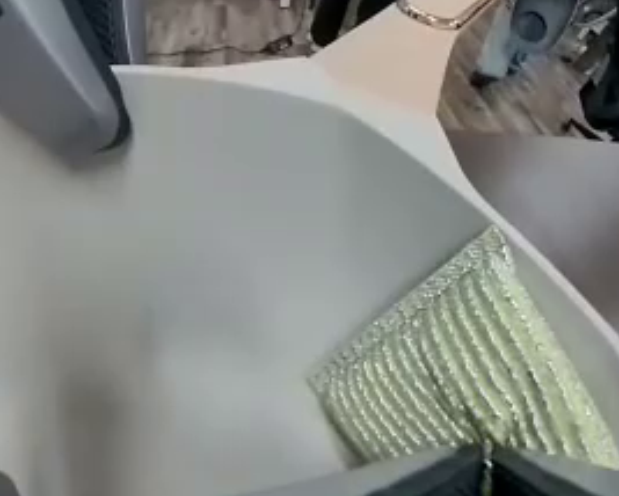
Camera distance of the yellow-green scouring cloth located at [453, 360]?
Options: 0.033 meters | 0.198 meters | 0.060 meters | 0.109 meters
0.109 meters
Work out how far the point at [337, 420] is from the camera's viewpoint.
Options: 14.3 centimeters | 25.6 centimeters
14.3 centimeters
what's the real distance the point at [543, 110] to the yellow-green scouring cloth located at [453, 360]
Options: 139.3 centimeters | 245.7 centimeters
245.7 centimeters
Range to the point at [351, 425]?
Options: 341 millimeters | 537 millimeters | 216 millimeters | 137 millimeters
137 millimeters
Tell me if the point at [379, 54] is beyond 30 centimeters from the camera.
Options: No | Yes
No
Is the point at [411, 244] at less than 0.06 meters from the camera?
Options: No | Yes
No
